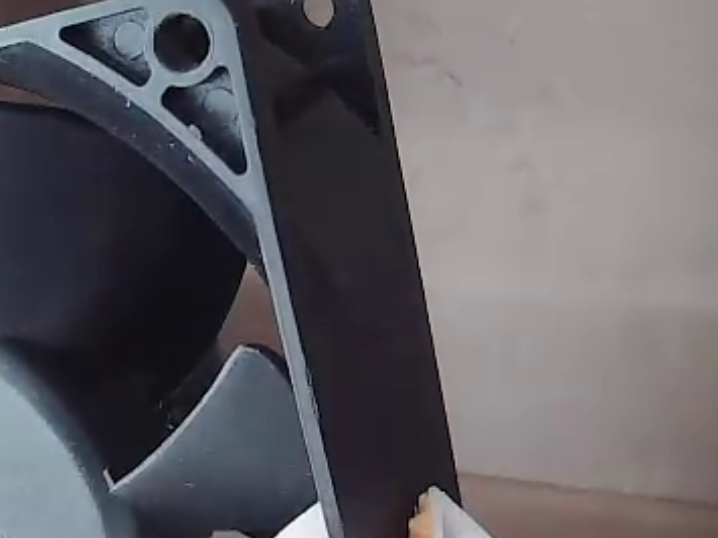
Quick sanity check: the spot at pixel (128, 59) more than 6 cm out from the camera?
Yes.
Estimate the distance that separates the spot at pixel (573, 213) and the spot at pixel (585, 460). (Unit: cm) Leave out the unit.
4.8
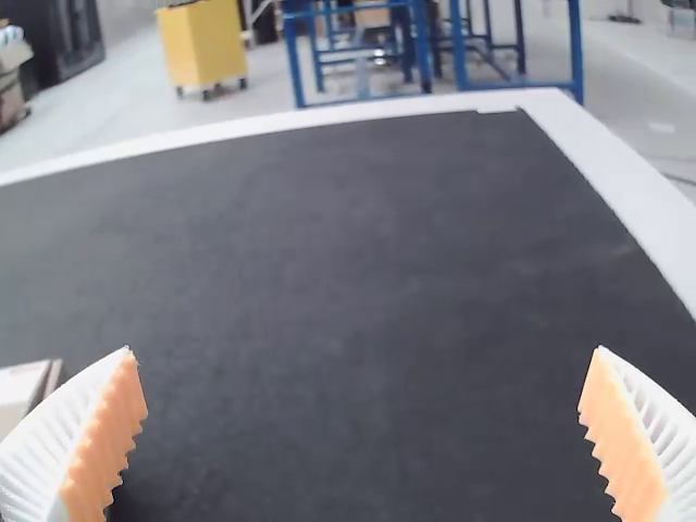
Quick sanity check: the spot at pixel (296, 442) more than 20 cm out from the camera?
Yes.
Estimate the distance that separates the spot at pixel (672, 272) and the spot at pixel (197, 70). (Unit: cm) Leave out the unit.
458.0
